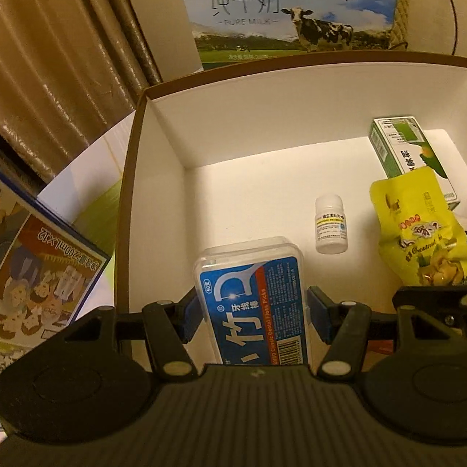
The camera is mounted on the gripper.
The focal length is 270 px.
Q: Right or left: which direction should I push the small white bottle seen at column 330, row 225 to widen its gap from the photo's centre line?
A: right
Q: Dragging the yellow chestnut bag seen at column 422, row 227 to the right in the image: away from the centre or toward the centre?
A: away from the centre
